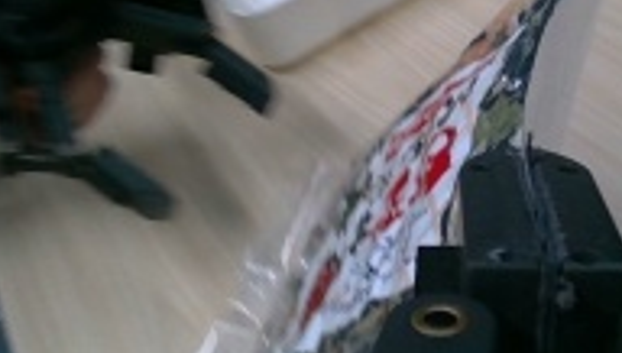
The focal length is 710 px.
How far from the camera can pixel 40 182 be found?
47.6 centimetres

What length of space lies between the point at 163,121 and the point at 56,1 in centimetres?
15.0

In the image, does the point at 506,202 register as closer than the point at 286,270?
Yes

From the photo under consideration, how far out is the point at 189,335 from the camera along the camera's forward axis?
0.349m

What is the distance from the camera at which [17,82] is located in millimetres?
332

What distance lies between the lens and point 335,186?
0.380 metres

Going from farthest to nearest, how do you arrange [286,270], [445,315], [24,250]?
[24,250] → [286,270] → [445,315]

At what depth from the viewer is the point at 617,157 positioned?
0.331 m

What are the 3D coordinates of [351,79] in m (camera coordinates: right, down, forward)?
(0.027, -0.061, 0.446)

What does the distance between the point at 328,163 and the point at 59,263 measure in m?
0.155

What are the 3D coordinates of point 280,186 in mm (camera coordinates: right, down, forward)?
(-15, 5, 398)

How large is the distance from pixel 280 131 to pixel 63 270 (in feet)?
0.455

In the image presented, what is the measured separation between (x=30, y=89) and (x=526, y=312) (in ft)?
0.973

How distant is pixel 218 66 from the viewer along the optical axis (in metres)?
0.365

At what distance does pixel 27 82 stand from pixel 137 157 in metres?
0.134

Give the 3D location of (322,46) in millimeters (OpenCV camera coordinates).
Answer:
(9, -87, 476)

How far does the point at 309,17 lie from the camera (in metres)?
0.455

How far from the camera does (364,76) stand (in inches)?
17.46

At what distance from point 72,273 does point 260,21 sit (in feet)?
0.587

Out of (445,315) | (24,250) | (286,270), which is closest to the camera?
(445,315)

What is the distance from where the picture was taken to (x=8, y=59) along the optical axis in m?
0.334

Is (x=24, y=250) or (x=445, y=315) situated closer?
(x=445, y=315)
